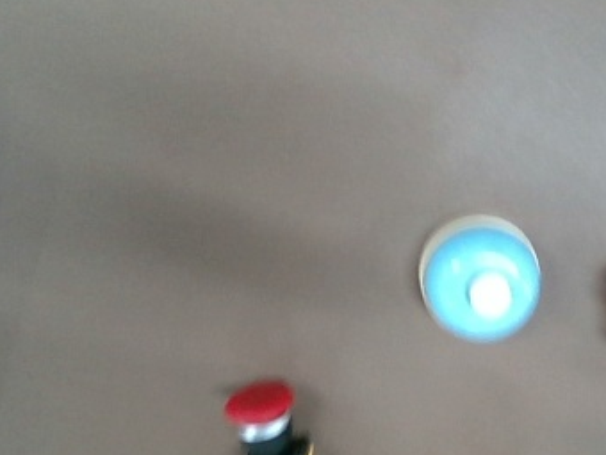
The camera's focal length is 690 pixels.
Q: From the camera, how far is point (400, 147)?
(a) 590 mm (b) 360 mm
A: b
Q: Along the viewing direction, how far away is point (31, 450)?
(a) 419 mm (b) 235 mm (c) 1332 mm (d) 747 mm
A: a
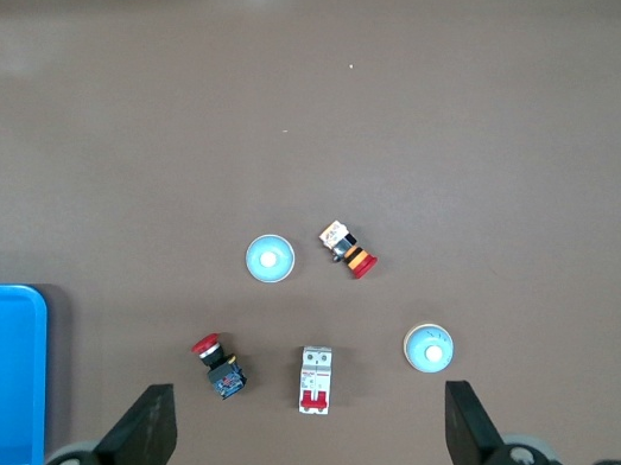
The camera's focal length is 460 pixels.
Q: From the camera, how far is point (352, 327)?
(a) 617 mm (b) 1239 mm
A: a
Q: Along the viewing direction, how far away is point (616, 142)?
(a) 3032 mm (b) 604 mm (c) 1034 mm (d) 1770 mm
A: b
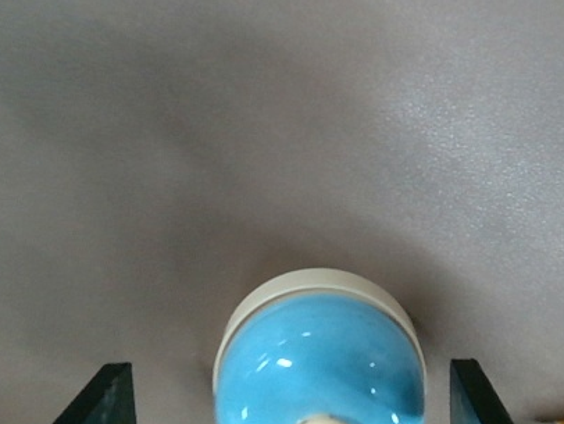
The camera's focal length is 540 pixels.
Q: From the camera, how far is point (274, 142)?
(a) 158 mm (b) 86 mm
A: a
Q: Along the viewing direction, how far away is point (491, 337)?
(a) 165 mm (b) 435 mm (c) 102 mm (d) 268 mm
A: a
